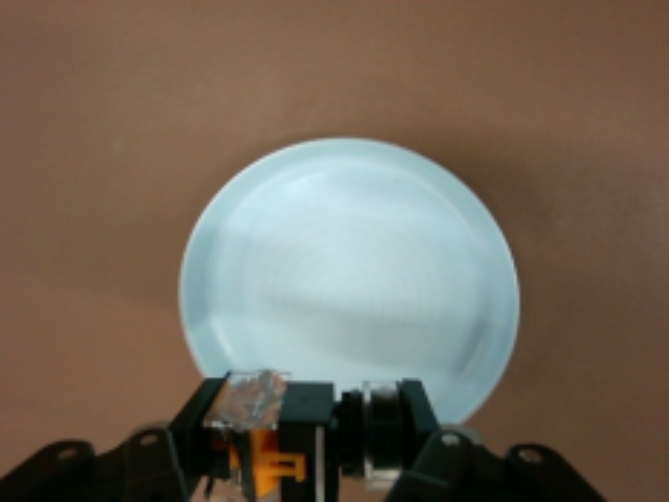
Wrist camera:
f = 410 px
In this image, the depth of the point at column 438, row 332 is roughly 23.3 centimetres.
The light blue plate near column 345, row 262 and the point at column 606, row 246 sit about 14.0 centimetres from each other.
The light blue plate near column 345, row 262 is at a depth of 22.9 centimetres.
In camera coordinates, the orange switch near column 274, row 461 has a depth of 12.6 centimetres.
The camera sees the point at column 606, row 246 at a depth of 21.4 centimetres.
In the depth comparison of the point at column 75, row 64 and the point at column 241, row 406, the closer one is the point at column 241, row 406.
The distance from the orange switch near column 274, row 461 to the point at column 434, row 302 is 13.2 centimetres.
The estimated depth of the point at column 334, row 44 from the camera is 20.3 centimetres.
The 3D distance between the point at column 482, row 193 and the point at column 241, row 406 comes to 15.9 centimetres.
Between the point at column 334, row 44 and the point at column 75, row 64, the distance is 14.3 centimetres.
